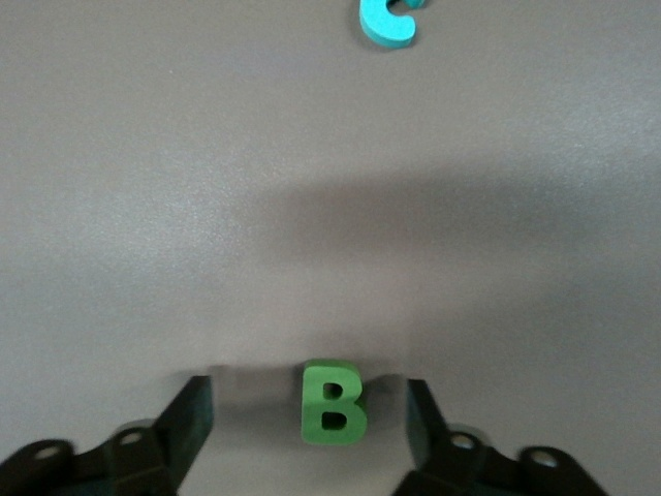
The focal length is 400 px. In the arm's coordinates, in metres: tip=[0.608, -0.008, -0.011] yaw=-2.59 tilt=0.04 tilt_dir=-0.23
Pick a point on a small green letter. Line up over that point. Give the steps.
Small green letter: pixel (334, 419)
Spot straight below the gripper: (308, 403)
Gap right in the image ≈ 0.011 m
Gap up in the image ≈ -0.002 m
Image right, in the arm's axes = (cos(yaw), sin(yaw)) = (cos(-2.59), sin(-2.59)) = (-0.852, -0.524)
Image up, in the arm's axes = (-sin(yaw), cos(yaw)) = (0.524, -0.852)
Move = gap right * image right + gap up * image up = 0.011 * (-0.852, -0.524) + (-0.002) * (0.524, -0.852) = (-0.010, -0.004) m
New position = tip + move = (0.608, -0.008) + (-0.010, -0.004) = (0.598, -0.012) m
Length of the move = sqrt((-0.010)^2 + (-0.004)^2) = 0.011 m
Already lined up (within 0.02 m)? 0.011 < 0.02, so yes
